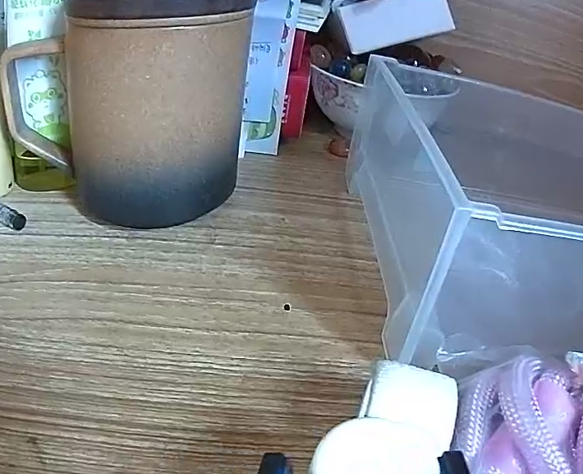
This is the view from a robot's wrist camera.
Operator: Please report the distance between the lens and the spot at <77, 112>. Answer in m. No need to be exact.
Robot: It's about 0.21 m away.
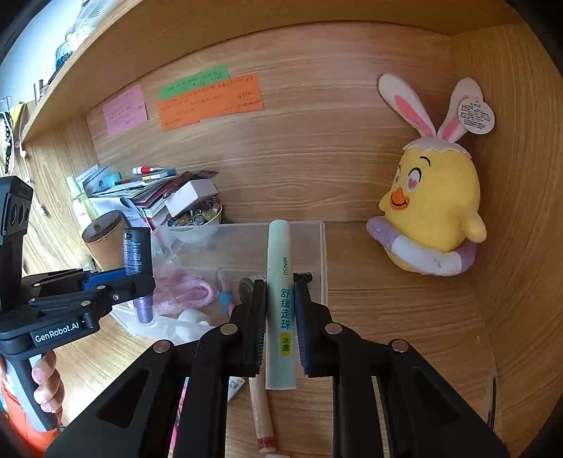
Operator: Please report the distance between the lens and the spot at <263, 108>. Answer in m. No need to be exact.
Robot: It's about 0.30 m away.
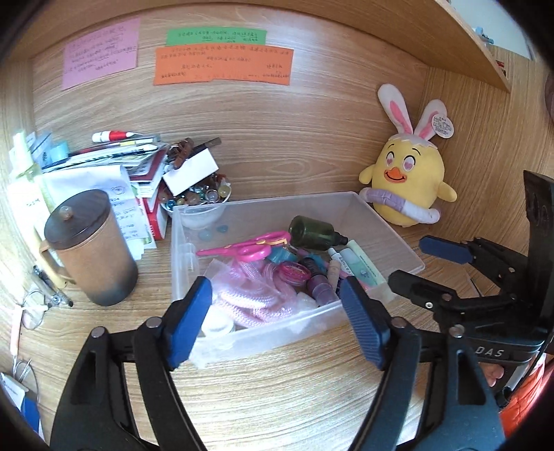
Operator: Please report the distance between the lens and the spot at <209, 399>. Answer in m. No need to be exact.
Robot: It's about 0.14 m away.
